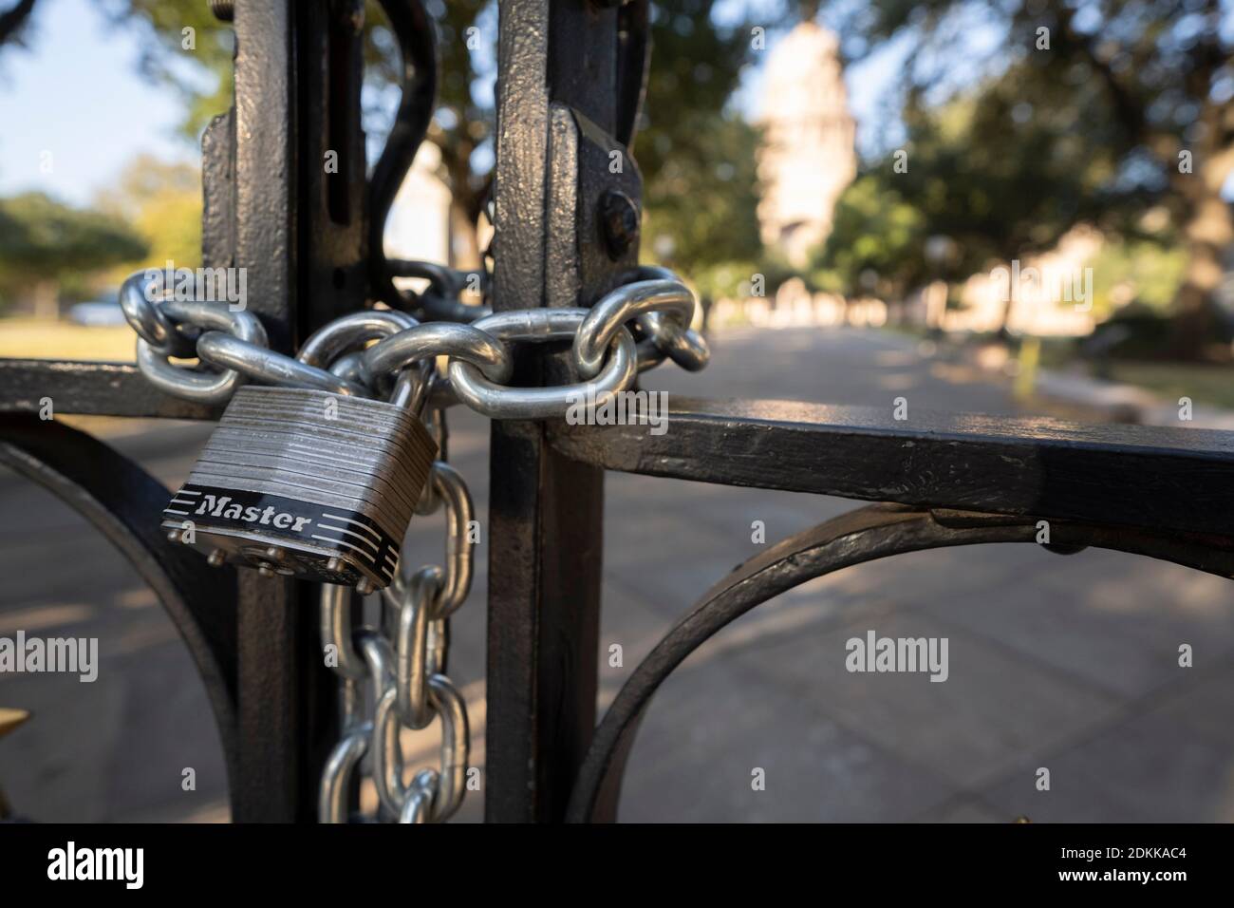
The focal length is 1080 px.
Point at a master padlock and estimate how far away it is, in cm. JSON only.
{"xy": [307, 484], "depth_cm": 25.7}
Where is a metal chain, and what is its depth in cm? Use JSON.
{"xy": [422, 342], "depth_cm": 25.7}
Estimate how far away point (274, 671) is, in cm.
26.5
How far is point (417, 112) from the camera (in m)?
0.266
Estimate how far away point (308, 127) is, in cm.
26.3
